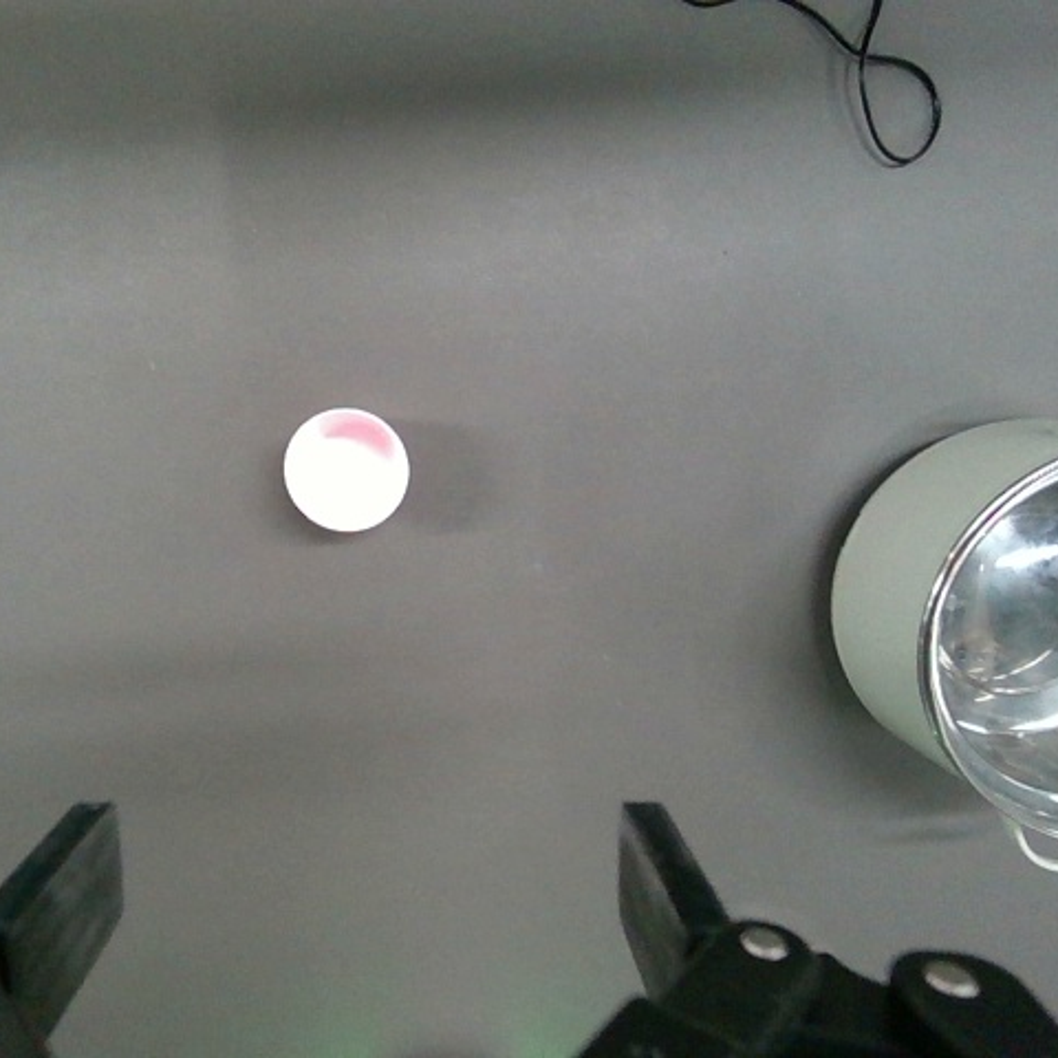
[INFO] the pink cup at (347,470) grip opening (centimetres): 9
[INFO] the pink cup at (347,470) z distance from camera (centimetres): 59
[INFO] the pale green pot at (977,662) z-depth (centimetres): 60
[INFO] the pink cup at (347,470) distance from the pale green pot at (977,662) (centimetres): 47
